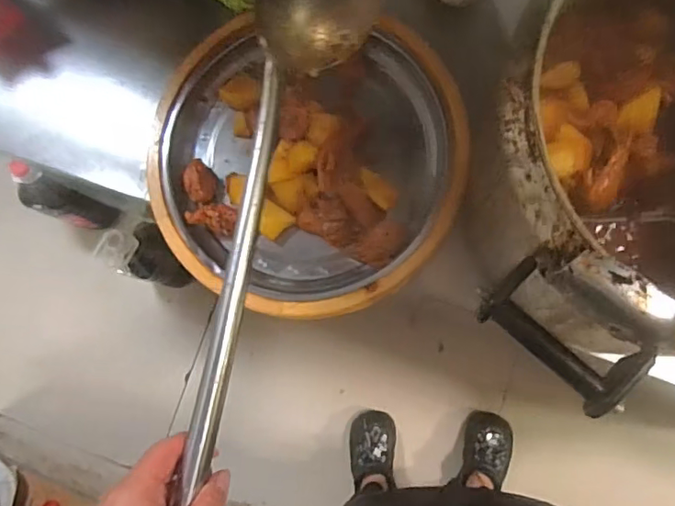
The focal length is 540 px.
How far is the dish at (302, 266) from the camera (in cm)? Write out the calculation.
Edges: (146, 165), (469, 165)
True size ≈ 37.1 cm
Apparent size = 469 − 146 = 323 px
Distance = focal length × true size / apparent size = 540 × 37.1 / 323 = 62.0 cm
